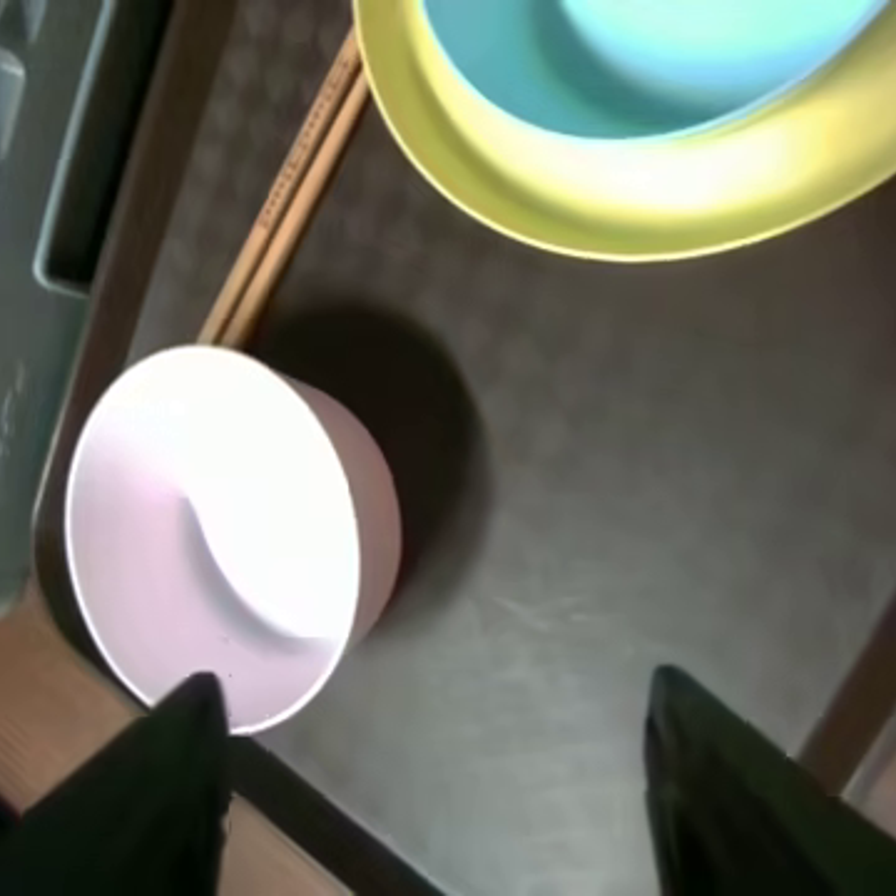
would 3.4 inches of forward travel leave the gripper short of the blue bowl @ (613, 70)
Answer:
yes
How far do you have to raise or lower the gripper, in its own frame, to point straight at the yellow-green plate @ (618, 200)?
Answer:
1.5 inches up
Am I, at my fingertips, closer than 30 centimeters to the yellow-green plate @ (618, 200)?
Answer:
yes
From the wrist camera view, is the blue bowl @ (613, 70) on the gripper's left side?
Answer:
no
